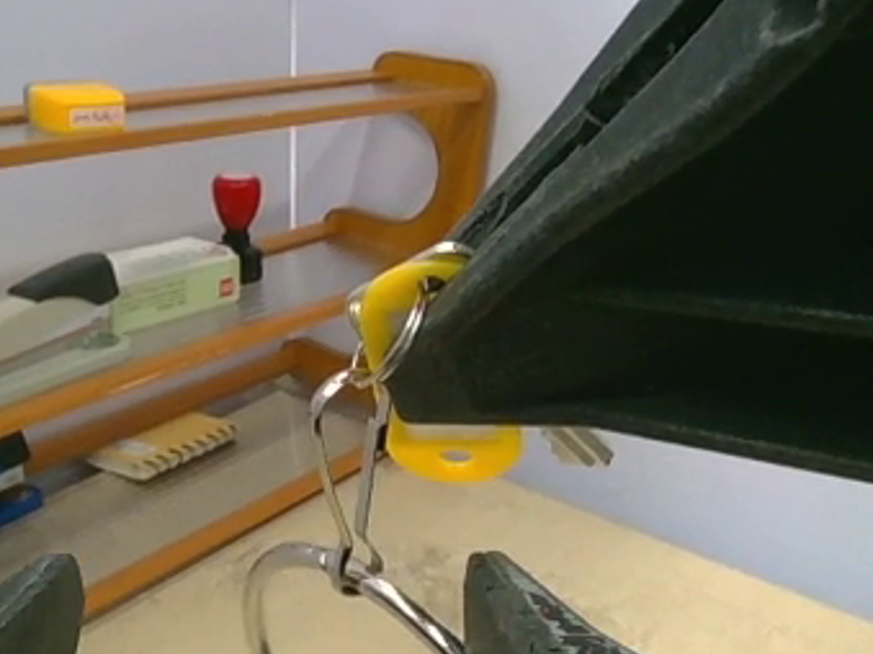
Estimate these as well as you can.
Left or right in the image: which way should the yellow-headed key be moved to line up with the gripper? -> Left.
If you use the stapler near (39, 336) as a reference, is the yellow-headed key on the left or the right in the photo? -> Right.
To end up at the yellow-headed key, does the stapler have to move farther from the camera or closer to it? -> Closer.
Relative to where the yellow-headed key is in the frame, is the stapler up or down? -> Up.
